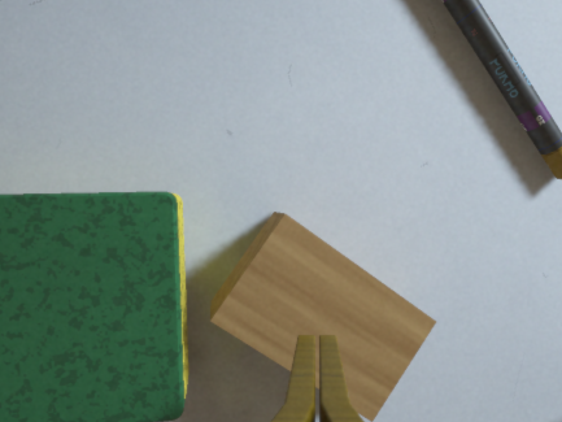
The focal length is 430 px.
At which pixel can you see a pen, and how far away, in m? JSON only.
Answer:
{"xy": [487, 42], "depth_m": 0.166}

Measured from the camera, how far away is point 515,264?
0.181 meters

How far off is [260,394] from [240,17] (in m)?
0.141

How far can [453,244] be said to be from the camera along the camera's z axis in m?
0.177

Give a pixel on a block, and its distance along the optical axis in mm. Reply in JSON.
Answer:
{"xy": [321, 303], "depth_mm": 141}

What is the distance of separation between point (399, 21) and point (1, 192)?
15.7 cm

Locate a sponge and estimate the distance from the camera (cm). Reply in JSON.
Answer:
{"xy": [36, 316], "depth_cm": 12.4}

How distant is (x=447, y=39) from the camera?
0.174 meters

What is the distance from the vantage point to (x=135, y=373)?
0.421 ft

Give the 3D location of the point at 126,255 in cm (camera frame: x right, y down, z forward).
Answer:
(-4.4, 1.3, 12.7)

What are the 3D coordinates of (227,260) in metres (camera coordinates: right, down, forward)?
(-0.020, 0.018, 0.163)

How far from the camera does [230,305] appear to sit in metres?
0.136

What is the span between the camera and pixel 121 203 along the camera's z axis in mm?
127

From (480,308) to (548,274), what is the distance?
0.036m

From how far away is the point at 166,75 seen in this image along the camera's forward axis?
158 millimetres

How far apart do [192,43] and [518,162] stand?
14.0 centimetres

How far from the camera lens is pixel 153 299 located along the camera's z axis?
0.129m
